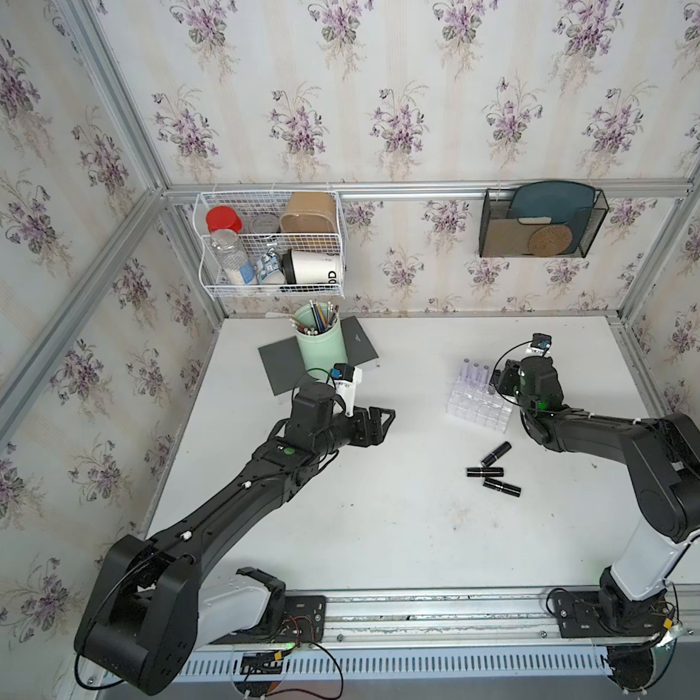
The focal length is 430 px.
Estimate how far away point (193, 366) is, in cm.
113.1
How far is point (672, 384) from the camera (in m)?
1.090
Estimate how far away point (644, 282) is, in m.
1.168
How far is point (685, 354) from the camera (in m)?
1.046
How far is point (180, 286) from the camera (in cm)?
107.1
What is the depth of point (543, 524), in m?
0.853
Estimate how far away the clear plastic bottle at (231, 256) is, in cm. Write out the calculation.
Actual size ~ 12.4 cm
Edges: (219, 229), (243, 284)
Size in the image = sqrt((243 - 219)**2 + (284 - 229)**2) = 60 px
Distance = focal length * actual size / size in the image = 430 * 12.4 / 60 = 88.9 cm
